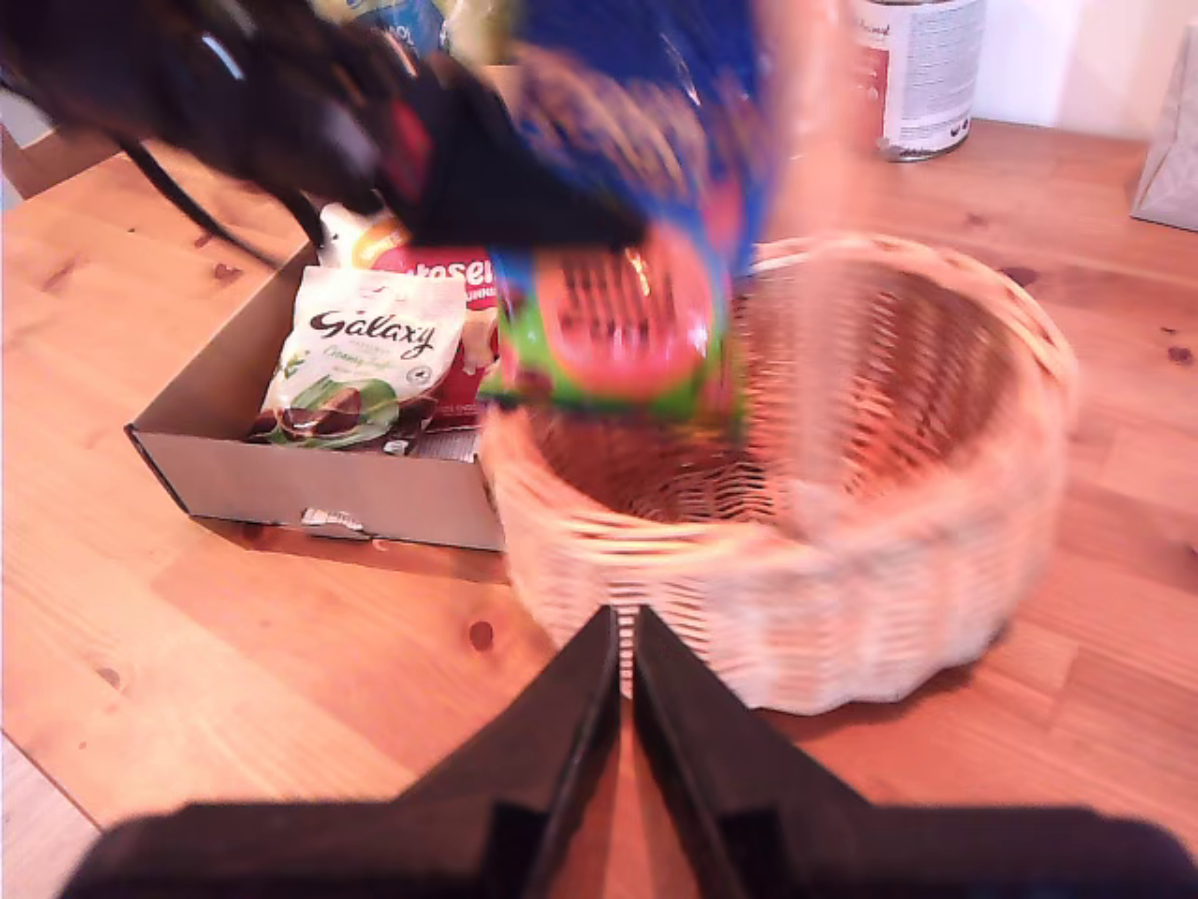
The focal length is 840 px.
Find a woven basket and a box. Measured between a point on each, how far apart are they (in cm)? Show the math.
Woven basket: pixel (847, 553), depth ≈ 25.2 cm
Box: pixel (319, 491), depth ≈ 41.8 cm
Difference in the image plane ≈ 21.5 cm
Depth difference = 41.8 − 25.2 = 16.6 cm
Distance = √(difference in the image plane² + depth difference²) = √(21.5² + 16.6²) = 27.2 cm
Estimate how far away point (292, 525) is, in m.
0.449
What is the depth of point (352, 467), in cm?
39.8
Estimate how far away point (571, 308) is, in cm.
29.7
